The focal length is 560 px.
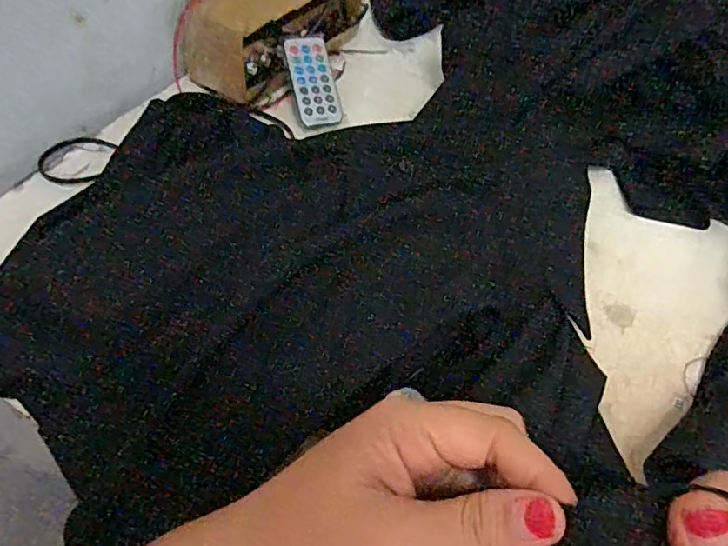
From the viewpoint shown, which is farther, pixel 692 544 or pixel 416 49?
pixel 416 49

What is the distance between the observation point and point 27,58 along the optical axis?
1.359 ft

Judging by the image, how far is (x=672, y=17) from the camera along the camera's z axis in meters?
0.504

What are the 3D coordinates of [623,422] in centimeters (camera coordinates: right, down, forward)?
(16.6, 9.6, 35.6)

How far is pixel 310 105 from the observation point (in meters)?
0.503

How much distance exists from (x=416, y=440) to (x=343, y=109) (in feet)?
1.266

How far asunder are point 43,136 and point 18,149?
0.074 feet

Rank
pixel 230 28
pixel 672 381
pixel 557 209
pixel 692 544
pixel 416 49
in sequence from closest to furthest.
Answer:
pixel 692 544, pixel 672 381, pixel 557 209, pixel 230 28, pixel 416 49

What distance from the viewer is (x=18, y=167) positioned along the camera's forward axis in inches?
17.73

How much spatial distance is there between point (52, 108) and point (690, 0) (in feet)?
1.820

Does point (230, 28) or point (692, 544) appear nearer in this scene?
point (692, 544)

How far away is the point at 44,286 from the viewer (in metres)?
0.335

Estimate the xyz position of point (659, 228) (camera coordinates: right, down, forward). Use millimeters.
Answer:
(243, -37, 458)

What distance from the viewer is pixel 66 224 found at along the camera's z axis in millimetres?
351

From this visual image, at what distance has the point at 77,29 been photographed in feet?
1.425

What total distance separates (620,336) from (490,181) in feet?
0.478

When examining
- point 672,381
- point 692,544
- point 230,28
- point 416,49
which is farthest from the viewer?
point 416,49

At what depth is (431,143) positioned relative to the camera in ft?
1.401

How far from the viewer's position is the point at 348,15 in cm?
56.5

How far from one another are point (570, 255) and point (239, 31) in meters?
0.321

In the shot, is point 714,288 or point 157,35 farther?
point 157,35

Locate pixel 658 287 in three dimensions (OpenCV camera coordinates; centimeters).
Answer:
(22.5, 1.1, 42.5)

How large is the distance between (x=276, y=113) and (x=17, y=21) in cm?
20.9
